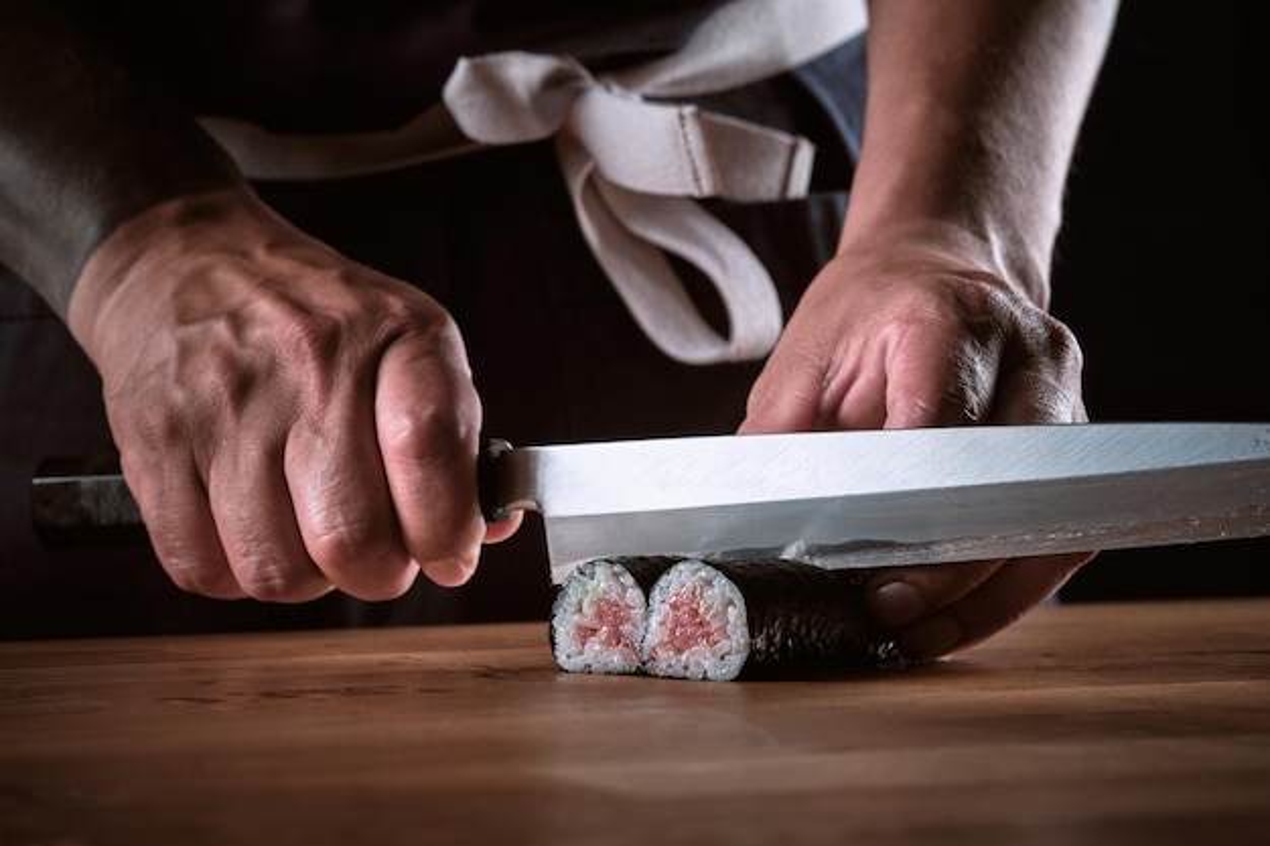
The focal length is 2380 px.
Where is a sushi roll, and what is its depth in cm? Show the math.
Pixel: (759, 621)
Edge pixels: (648, 619), (895, 646)
Size in the image = √((895 - 648)² + (646 - 619)²) = 248 px
Real size ≈ 6.2 cm
Depth = focal length · real size / size in the image = 2380 · 6.2 / 248 = 59.5 cm
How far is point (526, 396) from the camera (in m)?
0.806
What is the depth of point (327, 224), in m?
0.804
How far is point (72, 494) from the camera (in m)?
0.699
